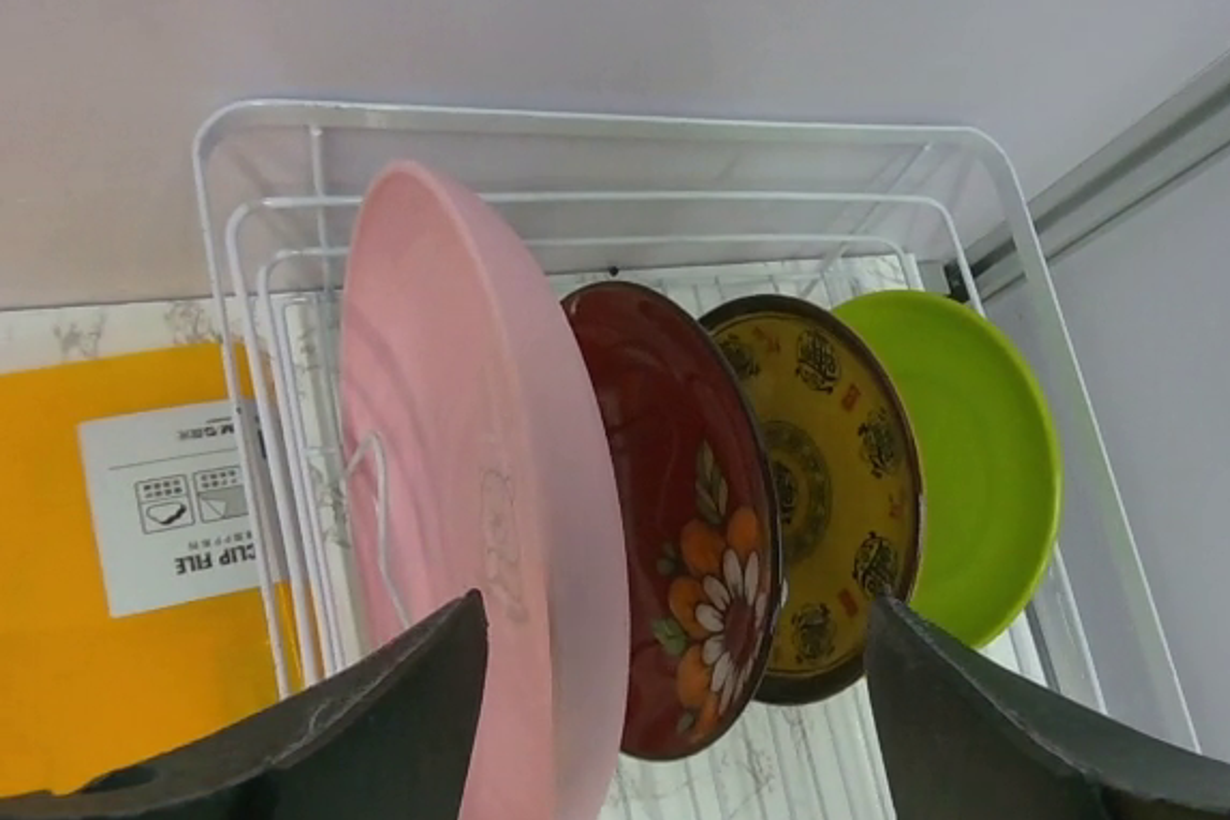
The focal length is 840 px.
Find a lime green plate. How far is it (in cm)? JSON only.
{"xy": [967, 385], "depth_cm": 31.4}
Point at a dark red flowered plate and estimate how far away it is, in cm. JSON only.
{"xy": [698, 507], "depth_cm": 26.2}
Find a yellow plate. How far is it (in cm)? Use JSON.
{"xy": [827, 406], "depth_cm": 30.0}
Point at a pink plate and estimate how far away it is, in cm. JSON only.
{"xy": [432, 368], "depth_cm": 24.3}
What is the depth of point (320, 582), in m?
0.312
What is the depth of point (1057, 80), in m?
0.337
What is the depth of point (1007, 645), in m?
0.439
